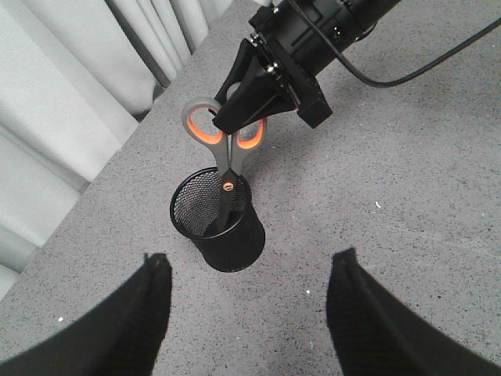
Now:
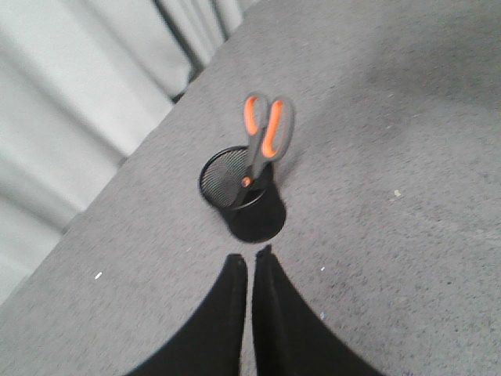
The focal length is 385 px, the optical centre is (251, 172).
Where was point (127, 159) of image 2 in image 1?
[89, 184]
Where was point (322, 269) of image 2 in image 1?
[308, 292]
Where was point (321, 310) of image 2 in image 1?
[309, 339]
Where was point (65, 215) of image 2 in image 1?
[21, 251]
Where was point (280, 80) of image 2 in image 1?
hidden
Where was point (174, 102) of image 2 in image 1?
[140, 120]
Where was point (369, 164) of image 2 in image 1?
[347, 176]
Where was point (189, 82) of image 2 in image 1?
[155, 98]
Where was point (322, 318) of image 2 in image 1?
[312, 347]
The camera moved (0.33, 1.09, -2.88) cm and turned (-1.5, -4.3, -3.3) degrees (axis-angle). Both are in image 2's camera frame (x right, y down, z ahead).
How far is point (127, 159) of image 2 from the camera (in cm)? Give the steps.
Same point in image 1: (89, 184)
Lens distortion: small
With the camera's turn undone = (89, 184) rotated by (1.5, 4.3, 3.3) degrees = (122, 165)
Parallax in y = 165 - 159 = 6 px, too small to triangulate
Depth ~ 63.3 cm
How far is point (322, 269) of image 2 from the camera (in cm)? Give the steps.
Same point in image 1: (308, 292)
Lens distortion: small
With the camera's turn undone = (308, 292) rotated by (1.5, 4.3, 3.3) degrees = (331, 286)
Parallax in y = 286 - 269 = 17 px
Pixels from centre = 286 - 172 = 114 px
Depth = (focal length * move down - pixels from centre * move ahead) / parallax = (385 * 1.09 - 114 * (-2.88)) / 17 = (419.65 - (-328.32)) / 17 = 747.97 / 17 = 44.0 cm
